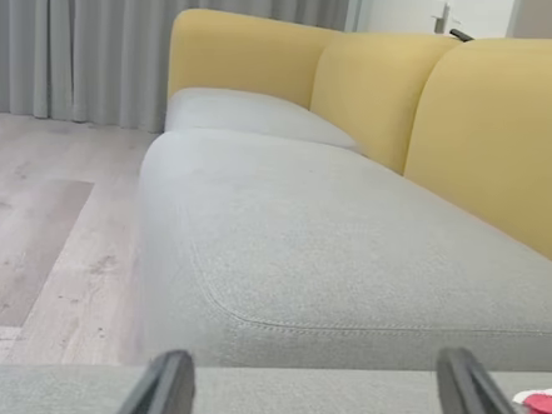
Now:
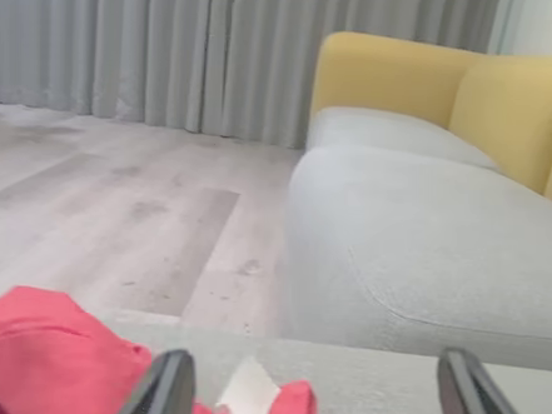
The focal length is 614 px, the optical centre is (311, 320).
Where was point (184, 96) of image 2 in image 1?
[28, 80]
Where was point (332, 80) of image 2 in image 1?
[186, 60]
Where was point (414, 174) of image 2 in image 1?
[268, 158]
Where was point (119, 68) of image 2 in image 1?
out of view
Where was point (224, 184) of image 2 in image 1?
[76, 174]
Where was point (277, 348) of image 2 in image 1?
[75, 382]
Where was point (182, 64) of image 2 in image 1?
[23, 45]
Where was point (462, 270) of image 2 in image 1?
[309, 263]
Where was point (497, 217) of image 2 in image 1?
[350, 200]
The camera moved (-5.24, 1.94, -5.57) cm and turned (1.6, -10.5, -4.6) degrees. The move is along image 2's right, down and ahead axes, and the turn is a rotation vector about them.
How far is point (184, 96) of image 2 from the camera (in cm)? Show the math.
In image 1: (28, 80)
Lens distortion: small
Corrected for the turn = (28, 80) rotated by (-1.6, 10.5, 4.6) degrees = (175, 97)
Parallax in x = 175 − 184 = -9 px, too small to triangulate
Depth ≈ 346.8 cm
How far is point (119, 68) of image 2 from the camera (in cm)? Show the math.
In image 1: out of view, so can't triangulate
Depth ≈ 339.9 cm
